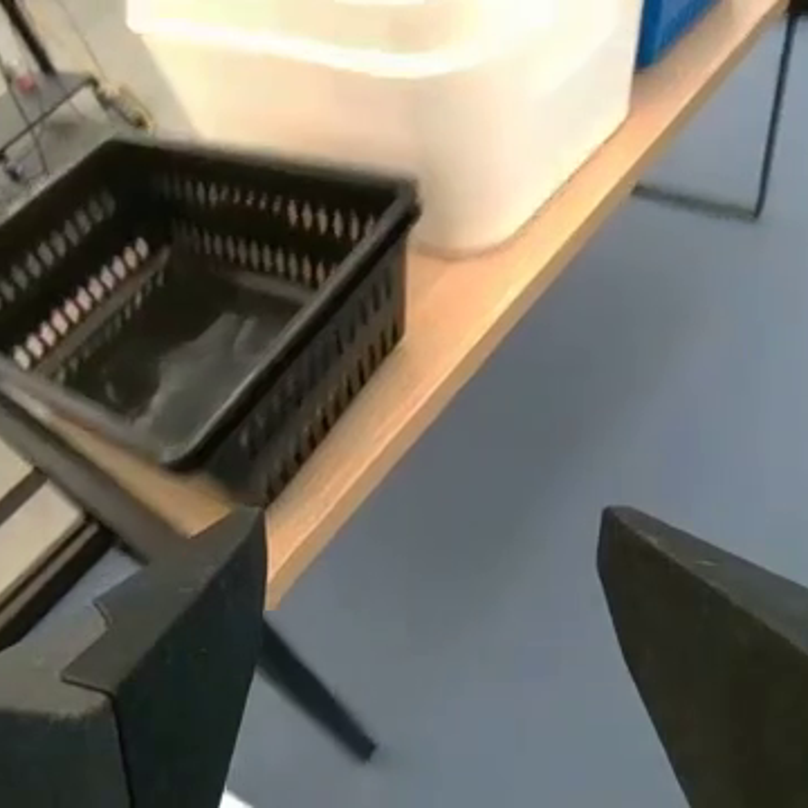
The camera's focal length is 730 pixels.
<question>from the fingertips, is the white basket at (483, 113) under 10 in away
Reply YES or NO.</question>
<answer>YES.</answer>
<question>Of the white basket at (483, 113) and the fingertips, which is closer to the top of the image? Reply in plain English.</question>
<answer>The white basket at (483, 113) is nearer the top of the image than the fingertips.</answer>
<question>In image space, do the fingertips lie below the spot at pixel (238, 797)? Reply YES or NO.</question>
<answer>NO.</answer>
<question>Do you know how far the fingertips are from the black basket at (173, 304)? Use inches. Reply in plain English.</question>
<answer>Straight-line range from the fingertips to the black basket at (173, 304): 9 in.</answer>
